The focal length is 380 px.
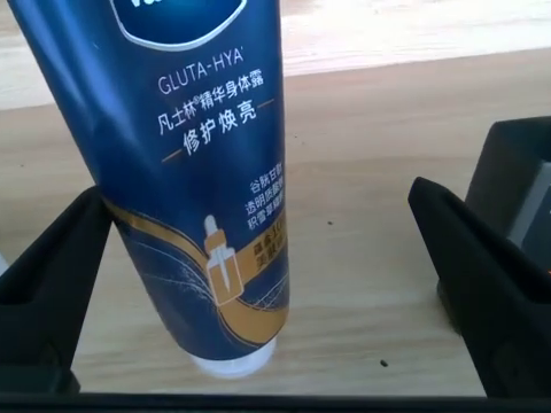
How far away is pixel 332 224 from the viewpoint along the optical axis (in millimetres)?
260

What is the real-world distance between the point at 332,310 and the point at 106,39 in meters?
0.173

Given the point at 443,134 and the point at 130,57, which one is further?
the point at 443,134

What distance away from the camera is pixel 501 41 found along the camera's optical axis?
1.564 feet

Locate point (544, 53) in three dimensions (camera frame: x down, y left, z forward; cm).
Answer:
(-18.1, -31.6, 47.6)

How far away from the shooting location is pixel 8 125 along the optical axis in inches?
15.57

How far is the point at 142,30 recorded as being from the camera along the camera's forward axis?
0.235 feet

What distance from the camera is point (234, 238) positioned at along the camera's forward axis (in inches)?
4.56

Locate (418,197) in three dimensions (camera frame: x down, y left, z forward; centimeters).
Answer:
(-0.3, -4.4, 12.1)

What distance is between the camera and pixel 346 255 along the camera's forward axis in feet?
0.781

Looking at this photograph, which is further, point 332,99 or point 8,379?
point 332,99

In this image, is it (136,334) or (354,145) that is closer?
(136,334)

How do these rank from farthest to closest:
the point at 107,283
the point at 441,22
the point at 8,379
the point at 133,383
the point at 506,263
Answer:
the point at 441,22
the point at 107,283
the point at 133,383
the point at 506,263
the point at 8,379

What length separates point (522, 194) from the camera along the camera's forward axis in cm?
14.0

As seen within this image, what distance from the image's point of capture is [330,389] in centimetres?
17.3

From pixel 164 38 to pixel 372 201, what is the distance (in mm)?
227

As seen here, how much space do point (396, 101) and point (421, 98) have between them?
28mm

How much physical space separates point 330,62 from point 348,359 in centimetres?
37.6

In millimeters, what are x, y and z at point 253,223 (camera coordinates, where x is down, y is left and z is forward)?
(5, 7, 117)

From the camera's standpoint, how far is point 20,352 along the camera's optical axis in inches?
2.53

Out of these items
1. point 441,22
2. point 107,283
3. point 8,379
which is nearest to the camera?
point 8,379

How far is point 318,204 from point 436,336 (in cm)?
11.7

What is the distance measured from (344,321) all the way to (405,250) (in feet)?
0.223
